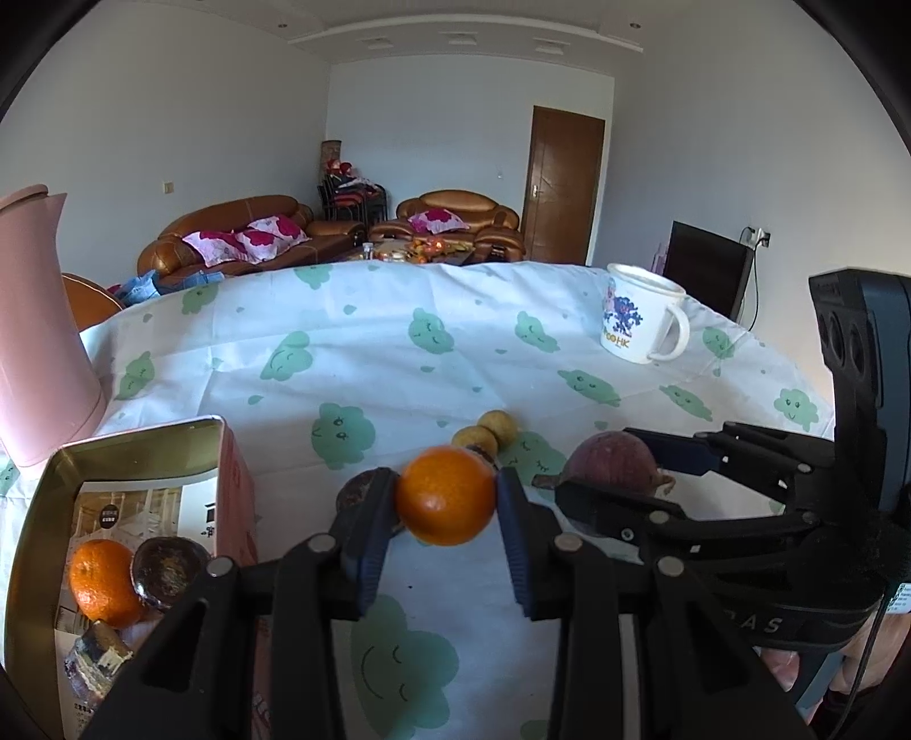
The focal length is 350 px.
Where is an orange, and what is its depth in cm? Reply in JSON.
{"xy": [444, 492], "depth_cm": 10.7}
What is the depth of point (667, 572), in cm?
6.0
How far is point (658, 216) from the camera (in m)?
2.296
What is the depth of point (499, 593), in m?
0.143
